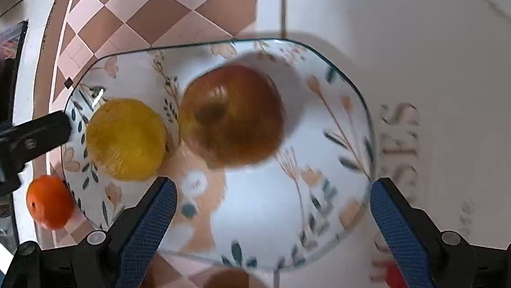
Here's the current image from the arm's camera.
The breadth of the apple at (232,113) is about 6.1 cm.
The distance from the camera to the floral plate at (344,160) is 17.5 cm.
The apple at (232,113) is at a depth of 14.4 cm.
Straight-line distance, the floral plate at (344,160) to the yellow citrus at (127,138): 14.6 cm.
